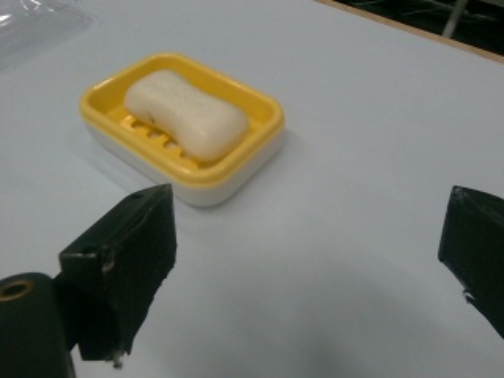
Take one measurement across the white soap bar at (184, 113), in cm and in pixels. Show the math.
Real span ≈ 3.9 cm
Edge pixels: (171, 134), (201, 89)
Span in pixels = √((201 − 171)² + (134 − 89)²) = 54 px
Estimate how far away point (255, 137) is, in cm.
21.8
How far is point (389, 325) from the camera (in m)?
0.186
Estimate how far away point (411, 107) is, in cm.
30.6
